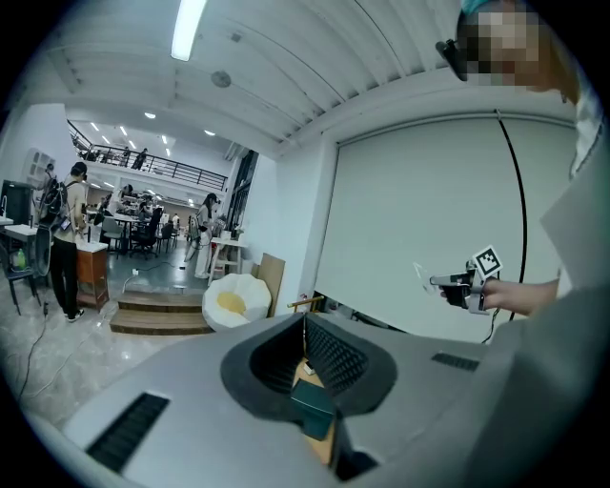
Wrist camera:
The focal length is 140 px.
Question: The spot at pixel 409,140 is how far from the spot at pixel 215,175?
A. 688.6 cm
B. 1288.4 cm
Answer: A.

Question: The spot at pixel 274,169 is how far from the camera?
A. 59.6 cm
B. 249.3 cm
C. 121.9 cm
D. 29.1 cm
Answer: B.

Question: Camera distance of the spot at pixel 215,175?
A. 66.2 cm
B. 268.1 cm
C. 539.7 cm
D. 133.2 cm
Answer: C.

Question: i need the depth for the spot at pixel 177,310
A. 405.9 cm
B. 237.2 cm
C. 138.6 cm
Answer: C.

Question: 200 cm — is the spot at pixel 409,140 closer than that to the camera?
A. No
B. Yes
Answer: B.

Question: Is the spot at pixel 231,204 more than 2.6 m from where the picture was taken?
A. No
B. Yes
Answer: B.

